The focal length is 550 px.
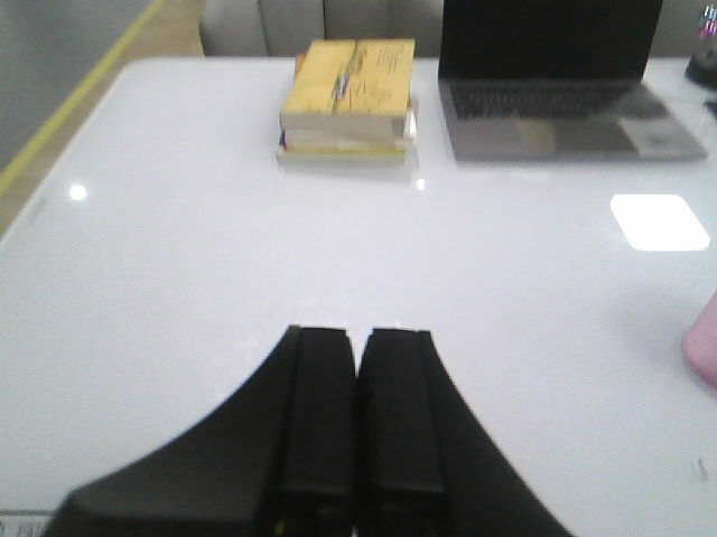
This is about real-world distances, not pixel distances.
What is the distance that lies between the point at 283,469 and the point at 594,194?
0.596 m

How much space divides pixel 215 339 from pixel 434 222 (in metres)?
0.248

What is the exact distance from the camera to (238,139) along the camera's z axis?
68.5 centimetres

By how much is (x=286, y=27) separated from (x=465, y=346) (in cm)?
85.2

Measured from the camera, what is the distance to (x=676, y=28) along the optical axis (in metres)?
0.974

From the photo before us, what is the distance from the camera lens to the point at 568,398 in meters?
0.421

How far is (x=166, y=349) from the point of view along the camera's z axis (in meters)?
0.453

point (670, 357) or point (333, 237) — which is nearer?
point (670, 357)

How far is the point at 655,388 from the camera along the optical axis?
427 millimetres

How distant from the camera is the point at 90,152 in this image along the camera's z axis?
0.660 metres

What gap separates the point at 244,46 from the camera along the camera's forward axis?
1.044 m

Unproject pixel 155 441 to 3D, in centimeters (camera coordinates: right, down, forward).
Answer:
(-14.6, 14.1, 39.4)

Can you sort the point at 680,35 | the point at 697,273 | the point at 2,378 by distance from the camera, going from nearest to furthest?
the point at 2,378 < the point at 697,273 < the point at 680,35

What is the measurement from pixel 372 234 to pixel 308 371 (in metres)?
0.458

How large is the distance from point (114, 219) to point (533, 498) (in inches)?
22.63

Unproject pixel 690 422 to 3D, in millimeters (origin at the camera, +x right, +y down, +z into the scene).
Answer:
(243, 131, 407)

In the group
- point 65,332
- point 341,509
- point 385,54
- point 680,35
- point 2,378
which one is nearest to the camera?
point 341,509

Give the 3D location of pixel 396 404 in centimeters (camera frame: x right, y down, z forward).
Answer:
(0.6, 2.6, 8.9)

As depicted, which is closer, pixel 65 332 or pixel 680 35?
pixel 65 332

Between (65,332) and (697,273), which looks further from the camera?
(697,273)

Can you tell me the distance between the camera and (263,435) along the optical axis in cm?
7.8

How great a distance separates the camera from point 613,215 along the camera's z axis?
1.894ft

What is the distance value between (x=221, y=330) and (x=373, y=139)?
28.6 centimetres
